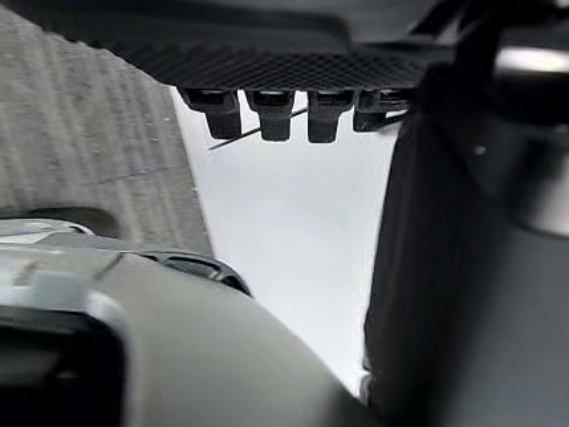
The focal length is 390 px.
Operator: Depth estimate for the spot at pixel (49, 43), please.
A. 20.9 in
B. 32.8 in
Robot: A
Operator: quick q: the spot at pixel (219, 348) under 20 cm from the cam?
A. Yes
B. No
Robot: A
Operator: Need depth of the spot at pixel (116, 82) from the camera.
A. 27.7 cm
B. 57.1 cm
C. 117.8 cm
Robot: B
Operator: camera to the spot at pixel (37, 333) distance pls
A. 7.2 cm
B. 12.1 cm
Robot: A
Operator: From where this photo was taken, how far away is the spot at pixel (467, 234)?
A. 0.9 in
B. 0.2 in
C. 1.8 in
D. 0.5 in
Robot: C
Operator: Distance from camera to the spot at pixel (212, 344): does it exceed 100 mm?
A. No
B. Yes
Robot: A
